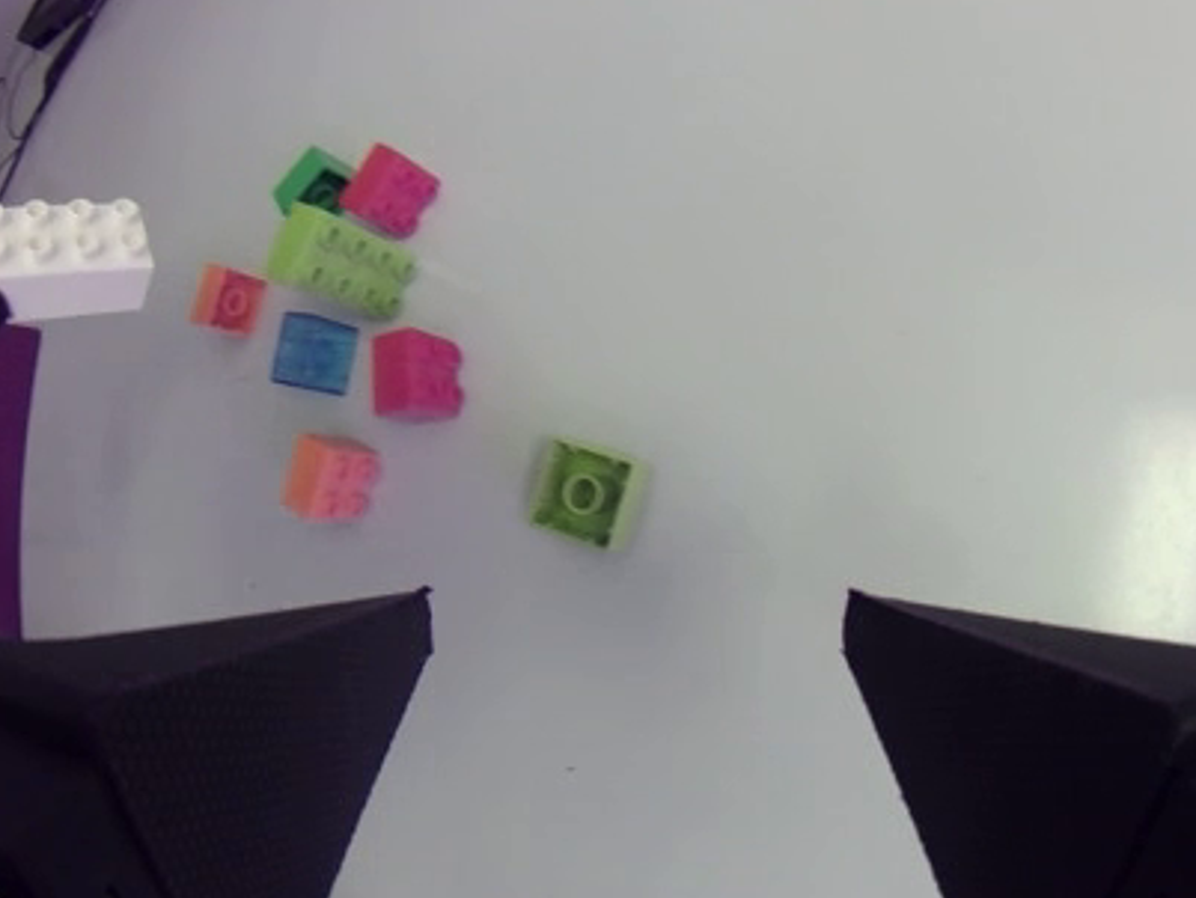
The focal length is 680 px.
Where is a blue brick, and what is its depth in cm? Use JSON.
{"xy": [310, 340], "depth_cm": 25.9}
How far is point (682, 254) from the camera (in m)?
0.239
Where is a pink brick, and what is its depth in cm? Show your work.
Position in the image: (418, 361)
Endpoints: (418, 331), (418, 420)
Size in the image = 420 - 331 = 89 px
True size ≈ 3.3 cm
Depth = focal length * true size / size in the image = 680 * 3.3 / 89 = 25.2 cm
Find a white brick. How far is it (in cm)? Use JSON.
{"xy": [81, 233], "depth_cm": 15.2}
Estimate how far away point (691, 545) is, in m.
0.230
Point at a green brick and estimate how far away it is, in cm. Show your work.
Position in the image: (590, 483)
Endpoints: (574, 537), (600, 448)
Size in the image = sqrt((600 - 574)^2 + (537 - 448)^2) = 93 px
True size ≈ 3.2 cm
Depth = focal length * true size / size in the image = 680 * 3.2 / 93 = 23.4 cm
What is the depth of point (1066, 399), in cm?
19.5
